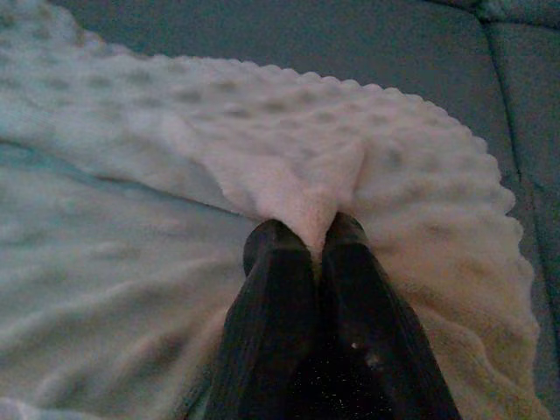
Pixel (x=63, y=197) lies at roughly 10.2 cm from the camera.
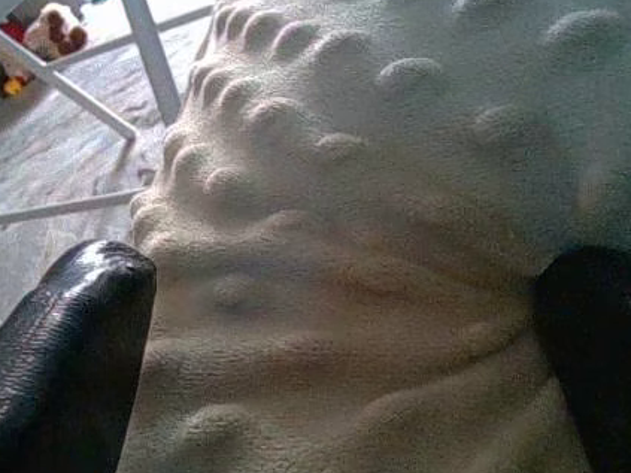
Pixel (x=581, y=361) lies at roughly 8.6 cm from the camera.
